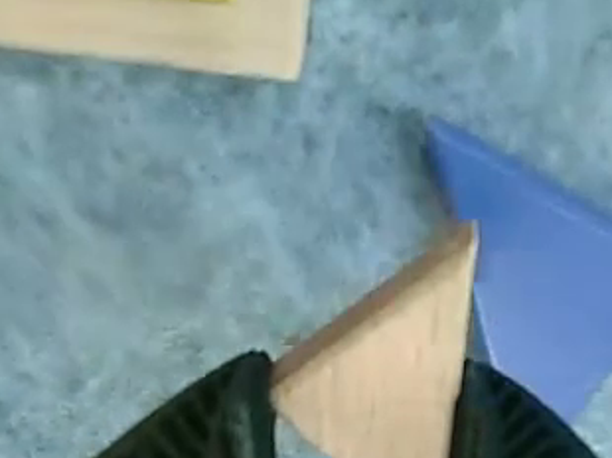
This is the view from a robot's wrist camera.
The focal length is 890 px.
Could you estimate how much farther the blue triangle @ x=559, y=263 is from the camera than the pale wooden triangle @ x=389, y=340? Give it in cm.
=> around 2.4 cm
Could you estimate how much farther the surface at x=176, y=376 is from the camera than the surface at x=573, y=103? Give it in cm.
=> around 2.7 cm
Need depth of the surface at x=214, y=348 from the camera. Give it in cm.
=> around 16.0 cm
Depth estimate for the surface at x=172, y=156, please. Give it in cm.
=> around 14.5 cm
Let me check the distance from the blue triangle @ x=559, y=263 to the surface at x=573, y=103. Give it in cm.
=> around 2.6 cm
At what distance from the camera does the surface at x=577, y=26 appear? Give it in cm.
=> around 13.1 cm
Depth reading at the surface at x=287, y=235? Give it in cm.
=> around 15.0 cm
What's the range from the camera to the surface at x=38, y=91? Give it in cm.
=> around 14.2 cm
